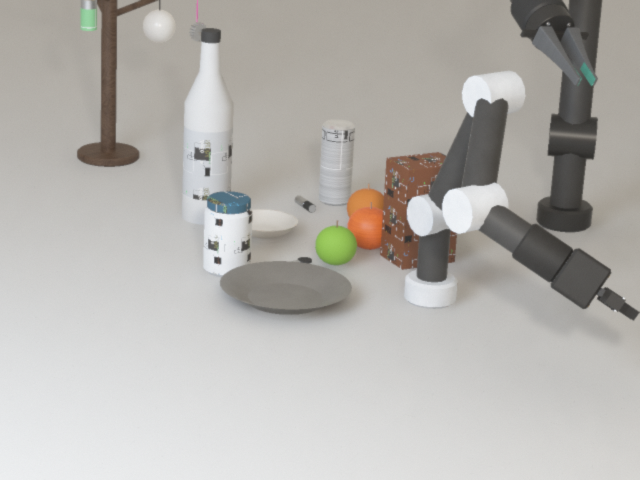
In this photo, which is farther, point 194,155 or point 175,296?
point 194,155

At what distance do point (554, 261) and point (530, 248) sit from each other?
3.3 cm

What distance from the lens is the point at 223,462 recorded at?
191.1cm

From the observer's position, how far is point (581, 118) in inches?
105.26

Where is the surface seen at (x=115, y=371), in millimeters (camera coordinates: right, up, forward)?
(-255, -164, 2128)

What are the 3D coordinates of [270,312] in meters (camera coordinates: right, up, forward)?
(-0.068, -0.099, 2.330)

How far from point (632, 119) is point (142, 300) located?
4.529 feet

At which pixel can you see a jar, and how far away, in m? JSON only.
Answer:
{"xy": [227, 232], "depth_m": 2.422}

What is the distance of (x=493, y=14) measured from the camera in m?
4.26

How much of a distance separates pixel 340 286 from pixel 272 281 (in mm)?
103

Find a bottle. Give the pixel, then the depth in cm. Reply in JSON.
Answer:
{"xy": [206, 132], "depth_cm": 261.2}

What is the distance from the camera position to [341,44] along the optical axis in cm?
386.7

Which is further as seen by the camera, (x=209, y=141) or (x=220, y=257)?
(x=209, y=141)

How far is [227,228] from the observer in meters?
2.42

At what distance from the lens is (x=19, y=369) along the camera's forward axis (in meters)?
2.12

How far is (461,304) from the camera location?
7.871ft

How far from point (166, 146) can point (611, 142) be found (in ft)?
2.76

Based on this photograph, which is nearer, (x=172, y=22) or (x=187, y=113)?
(x=187, y=113)

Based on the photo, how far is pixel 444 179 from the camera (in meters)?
2.31
